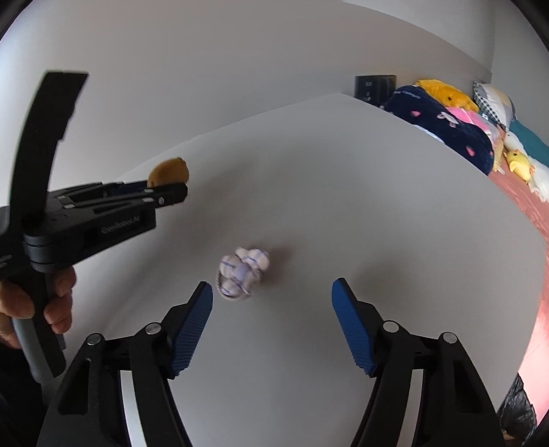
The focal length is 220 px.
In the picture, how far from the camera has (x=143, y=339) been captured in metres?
0.062

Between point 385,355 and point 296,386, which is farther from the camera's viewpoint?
point 296,386

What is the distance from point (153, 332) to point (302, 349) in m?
0.093

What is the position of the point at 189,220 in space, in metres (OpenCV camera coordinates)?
(-0.081, -0.003, 0.201)

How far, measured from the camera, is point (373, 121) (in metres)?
0.303

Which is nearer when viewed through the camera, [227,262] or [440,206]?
[227,262]

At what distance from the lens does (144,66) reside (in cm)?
19.8

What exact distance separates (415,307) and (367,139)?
22.4 cm

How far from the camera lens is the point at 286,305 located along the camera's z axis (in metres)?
0.142

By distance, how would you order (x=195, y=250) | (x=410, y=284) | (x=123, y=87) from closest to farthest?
1. (x=410, y=284)
2. (x=195, y=250)
3. (x=123, y=87)

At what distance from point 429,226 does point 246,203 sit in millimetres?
178

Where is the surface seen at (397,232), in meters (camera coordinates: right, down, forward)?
(0.106, 0.007, 0.169)

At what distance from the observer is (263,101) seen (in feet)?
1.105

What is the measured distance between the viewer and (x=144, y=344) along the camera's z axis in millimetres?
59

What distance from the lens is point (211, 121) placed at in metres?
0.313

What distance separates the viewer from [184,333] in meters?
0.073

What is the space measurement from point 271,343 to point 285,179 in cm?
15.6

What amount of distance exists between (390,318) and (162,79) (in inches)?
14.46

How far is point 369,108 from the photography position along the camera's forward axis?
13.45 inches

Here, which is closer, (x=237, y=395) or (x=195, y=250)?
(x=237, y=395)

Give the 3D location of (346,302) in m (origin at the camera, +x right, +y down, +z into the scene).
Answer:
(0.033, 0.036, 0.093)

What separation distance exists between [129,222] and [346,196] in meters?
0.180

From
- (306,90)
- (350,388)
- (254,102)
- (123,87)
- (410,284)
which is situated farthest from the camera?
(306,90)
